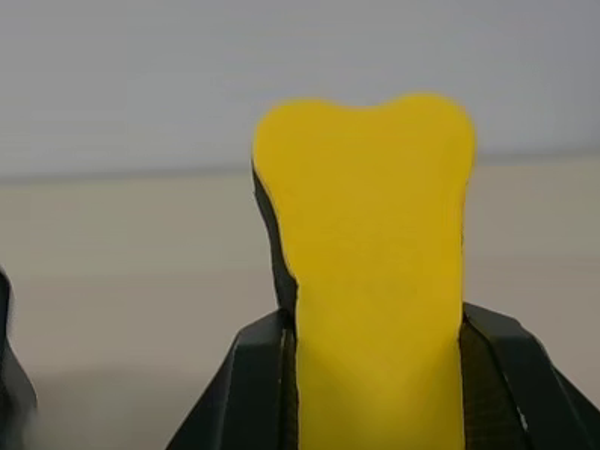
1. Tell me if the spot at (x=591, y=434) is nearer to the camera than 0.1 m.
Yes.
2. Estimate depth: the spot at (x=392, y=286). [metres]
0.090 m.
3. Could you tell me how far apart the spot at (x=342, y=174) and the spot at (x=463, y=397) really are in metres?
0.039 m.
4. What is the distance between the camera and the spot at (x=463, y=397) in metres?
0.089 m.
5. the depth at the spot at (x=422, y=144) in metres?
0.098 m.
6. Kindly provide the distance between the spot at (x=392, y=286) and the spot at (x=591, y=434). [metres]
0.035 m.
